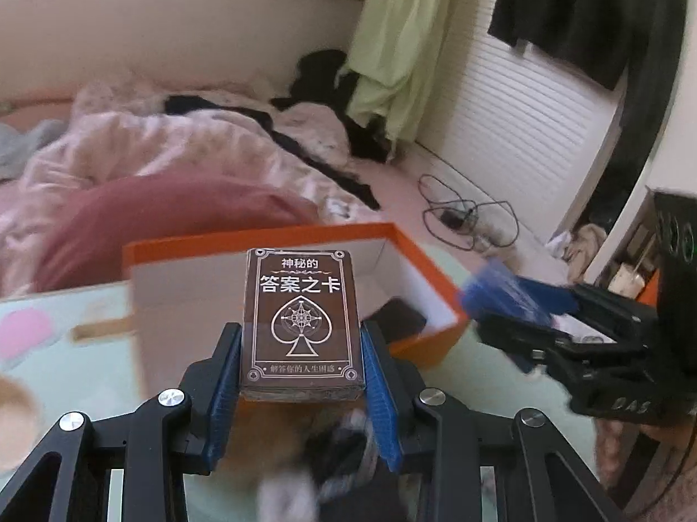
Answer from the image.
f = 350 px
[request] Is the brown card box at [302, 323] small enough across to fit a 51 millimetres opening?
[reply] Yes.
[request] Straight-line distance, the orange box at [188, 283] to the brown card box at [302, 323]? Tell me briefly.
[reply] Approximately 163 millimetres.
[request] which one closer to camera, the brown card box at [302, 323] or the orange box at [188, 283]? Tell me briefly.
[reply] The brown card box is nearer.
